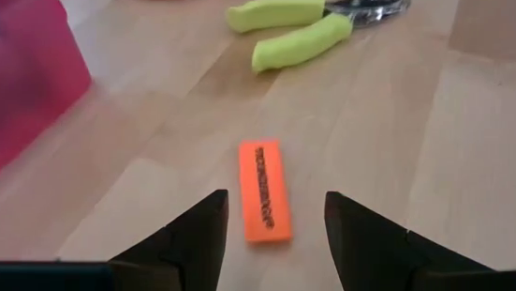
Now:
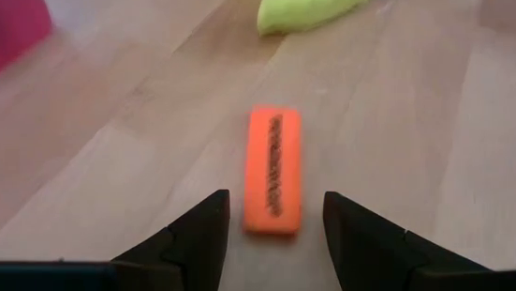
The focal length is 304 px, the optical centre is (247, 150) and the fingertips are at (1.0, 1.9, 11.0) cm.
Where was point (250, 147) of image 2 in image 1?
[242, 173]
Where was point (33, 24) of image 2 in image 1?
[76, 82]
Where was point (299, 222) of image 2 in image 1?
[291, 233]
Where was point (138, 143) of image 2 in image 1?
[161, 172]
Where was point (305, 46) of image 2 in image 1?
[296, 79]
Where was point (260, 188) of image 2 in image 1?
[256, 205]
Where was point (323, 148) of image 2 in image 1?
[311, 167]
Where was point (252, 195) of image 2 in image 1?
[249, 211]
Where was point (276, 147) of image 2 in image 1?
[264, 172]
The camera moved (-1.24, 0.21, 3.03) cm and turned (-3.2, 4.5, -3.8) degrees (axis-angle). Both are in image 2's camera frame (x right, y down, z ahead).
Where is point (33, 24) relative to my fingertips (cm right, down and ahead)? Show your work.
Match in image 1: (76, 82)
Lens distortion: small
Without the rotation = (76, 82) rotated by (3.2, -4.5, 3.8) degrees = (46, 47)
Disparity in y = 47 - 24 = 23 px
Pixels from centre = 47 - 150 = -103 px
Depth = (focal length × move down - pixels from centre × move ahead) / disparity = (304 × 0.21 - (-103) × 3.03) / 23 = (63.84 - (-312.09)) / 23 = 375.93 / 23 = 16.3 cm
Right of the camera = (x - centre x) × depth / focal length = (33 - 247) × 16.3 / 304 = -11.5 cm
Down from the camera = (y - centre y) × depth / focal length = (24 - 150) × 16.3 / 304 = -6.8 cm
Offset = (right, down, depth) - fingertips = (-11.5, -6.8, 16.3) - (1.0, 1.9, 11.0) = (-12.5, -8.7, 5.3) cm
Would the fingertips close on that exact spot? no
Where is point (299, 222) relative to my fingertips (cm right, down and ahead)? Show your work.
Match in image 1: (291, 233)
Lens distortion: small
Without the rotation = (291, 233) rotated by (3.2, -4.5, 3.8) degrees = (262, 216)
Disparity in x = 262 - 299 = -37 px
Pixels from centre = 262 - 247 = 15 px
Depth = (focal length × move right - pixels from centre × move ahead) / disparity = (304 × (-1.24) - 15 × 3.03) / (-37) = (-376.96 - 45.45) / (-37) = -422.41 / (-37) = 11.4 cm
Right of the camera = (x - centre x) × depth / focal length = (299 - 247) × 11.4 / 304 = 2.0 cm
Down from the camera = (y - centre y) × depth / focal length = (222 - 150) × 11.4 / 304 = 2.7 cm
Offset = (right, down, depth) - fingertips = (2.0, 2.7, 11.4) - (1.0, 1.9, 11.0) = (1.0, 0.8, 0.4) cm
Would the fingertips close on that exact spot? yes
